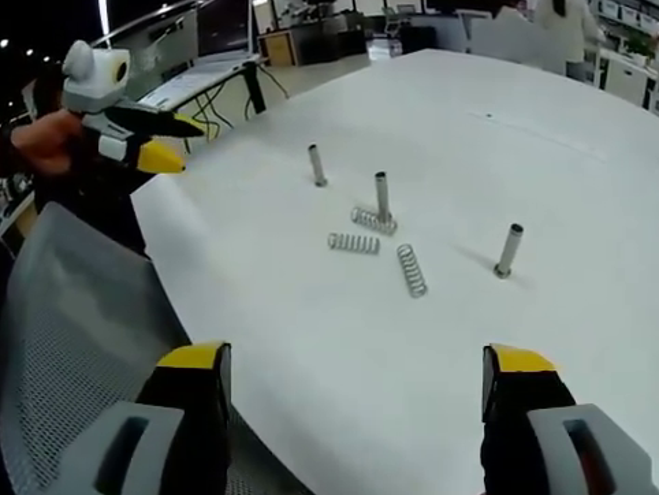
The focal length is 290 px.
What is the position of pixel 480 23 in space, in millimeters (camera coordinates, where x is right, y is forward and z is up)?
(636, 837, 951)

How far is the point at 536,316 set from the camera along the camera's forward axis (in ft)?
0.644

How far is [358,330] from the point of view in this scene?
233 millimetres

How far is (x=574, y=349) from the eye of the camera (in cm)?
16.4

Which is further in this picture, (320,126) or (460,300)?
(320,126)

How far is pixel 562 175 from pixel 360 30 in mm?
5494

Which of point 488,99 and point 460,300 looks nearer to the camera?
point 460,300

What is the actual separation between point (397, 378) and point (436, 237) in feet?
0.490

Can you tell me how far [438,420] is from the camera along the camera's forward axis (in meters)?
0.168

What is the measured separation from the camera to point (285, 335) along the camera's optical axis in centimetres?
24.2

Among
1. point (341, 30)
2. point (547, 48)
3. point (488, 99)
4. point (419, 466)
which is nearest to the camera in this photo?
point (419, 466)

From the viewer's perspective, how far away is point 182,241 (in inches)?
14.26

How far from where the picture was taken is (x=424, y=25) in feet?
11.685

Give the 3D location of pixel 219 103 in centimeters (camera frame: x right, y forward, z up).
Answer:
(-168.0, 370.7, 209.8)

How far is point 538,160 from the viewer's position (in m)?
0.333

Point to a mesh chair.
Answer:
(64, 342)

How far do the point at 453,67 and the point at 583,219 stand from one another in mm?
710

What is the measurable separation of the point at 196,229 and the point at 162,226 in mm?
81
